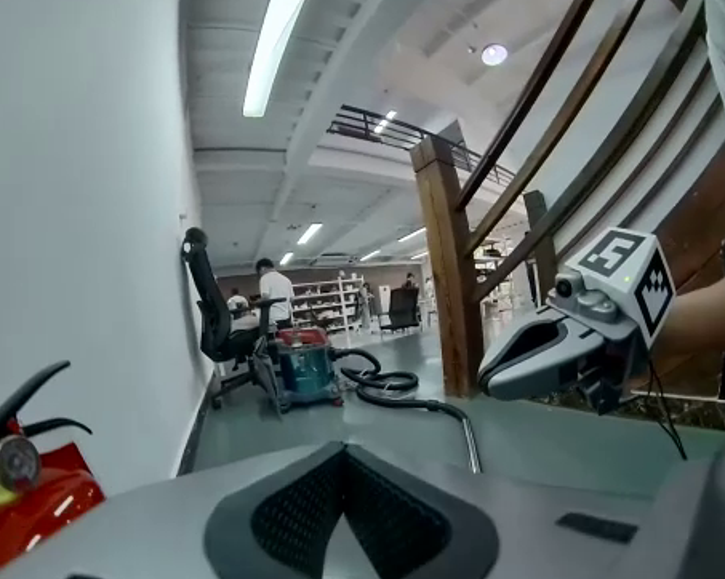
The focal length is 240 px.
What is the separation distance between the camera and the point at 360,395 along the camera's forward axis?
4.211ft

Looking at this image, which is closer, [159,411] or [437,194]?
[159,411]

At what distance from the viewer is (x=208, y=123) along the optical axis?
6.722 feet

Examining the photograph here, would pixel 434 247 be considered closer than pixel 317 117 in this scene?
Yes

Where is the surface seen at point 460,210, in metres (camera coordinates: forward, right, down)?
(1.139, 0.472, -0.392)

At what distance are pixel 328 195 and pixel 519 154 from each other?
10.377 ft

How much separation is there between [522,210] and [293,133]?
19.449ft

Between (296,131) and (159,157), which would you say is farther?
(296,131)

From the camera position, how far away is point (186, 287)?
1.42m

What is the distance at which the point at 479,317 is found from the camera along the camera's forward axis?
3.675 ft

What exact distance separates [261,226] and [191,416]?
4713mm

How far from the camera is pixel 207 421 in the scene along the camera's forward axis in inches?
41.05

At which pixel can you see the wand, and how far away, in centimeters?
(471, 439), 67.5 centimeters

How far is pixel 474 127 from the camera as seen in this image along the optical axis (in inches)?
226.51

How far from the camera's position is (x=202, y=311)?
4.422 feet

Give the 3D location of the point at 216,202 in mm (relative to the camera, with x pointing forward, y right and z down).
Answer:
(3637, -2412, -1554)

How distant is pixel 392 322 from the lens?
144.10 inches

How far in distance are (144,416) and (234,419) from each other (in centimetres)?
78.9
